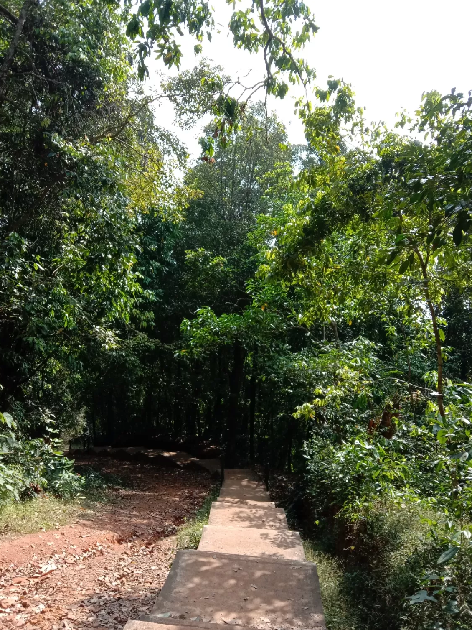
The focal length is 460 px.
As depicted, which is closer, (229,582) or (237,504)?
(229,582)

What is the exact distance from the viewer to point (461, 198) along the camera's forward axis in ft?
7.17

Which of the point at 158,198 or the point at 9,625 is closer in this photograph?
the point at 9,625

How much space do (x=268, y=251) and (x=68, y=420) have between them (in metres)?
12.7

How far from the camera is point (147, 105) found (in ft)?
28.4

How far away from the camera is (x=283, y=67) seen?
391 cm

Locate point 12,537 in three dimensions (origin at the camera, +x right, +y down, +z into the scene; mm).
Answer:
(-2180, 2174, 4440)

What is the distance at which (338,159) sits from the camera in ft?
14.5

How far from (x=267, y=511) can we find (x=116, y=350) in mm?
4396

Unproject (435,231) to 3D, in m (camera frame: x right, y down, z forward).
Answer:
(0.97, -0.41, 2.22)

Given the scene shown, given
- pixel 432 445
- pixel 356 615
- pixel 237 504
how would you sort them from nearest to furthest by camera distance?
pixel 356 615 → pixel 432 445 → pixel 237 504

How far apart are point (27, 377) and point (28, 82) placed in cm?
477

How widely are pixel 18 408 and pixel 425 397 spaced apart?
573cm

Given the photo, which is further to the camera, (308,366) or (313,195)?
(313,195)

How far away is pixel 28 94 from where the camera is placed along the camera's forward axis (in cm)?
598

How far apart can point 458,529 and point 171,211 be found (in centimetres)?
723

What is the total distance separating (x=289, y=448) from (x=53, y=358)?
5129 mm

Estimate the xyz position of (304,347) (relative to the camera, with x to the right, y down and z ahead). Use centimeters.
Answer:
(133, 64, 890)

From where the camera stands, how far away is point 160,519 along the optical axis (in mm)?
6245

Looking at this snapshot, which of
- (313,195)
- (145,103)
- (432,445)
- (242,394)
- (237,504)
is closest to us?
(432,445)

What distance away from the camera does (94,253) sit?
6.08 meters

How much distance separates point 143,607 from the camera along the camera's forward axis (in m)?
3.27

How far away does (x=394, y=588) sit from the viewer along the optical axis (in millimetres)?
2748
